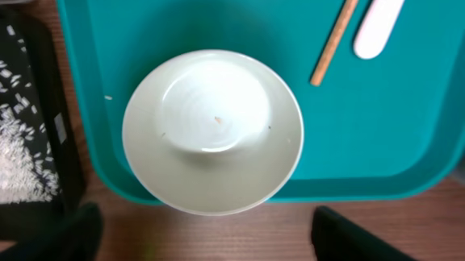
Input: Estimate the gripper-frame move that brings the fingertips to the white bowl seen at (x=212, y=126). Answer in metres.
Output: right 0.005; down 0.025; forward 0.123
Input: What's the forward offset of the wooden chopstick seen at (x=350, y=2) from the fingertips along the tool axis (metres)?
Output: 0.125
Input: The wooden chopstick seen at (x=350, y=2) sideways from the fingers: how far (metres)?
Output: right 0.098
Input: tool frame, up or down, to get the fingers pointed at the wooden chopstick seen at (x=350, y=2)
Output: up
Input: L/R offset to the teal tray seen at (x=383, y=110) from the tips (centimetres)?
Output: right 14.3
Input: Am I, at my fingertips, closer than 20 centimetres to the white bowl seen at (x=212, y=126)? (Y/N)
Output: Y
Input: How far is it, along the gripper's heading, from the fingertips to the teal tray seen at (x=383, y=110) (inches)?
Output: 4.8
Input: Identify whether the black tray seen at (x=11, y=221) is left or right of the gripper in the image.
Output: left
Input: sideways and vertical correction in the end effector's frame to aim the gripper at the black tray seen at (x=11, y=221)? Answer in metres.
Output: left 0.184; down 0.119
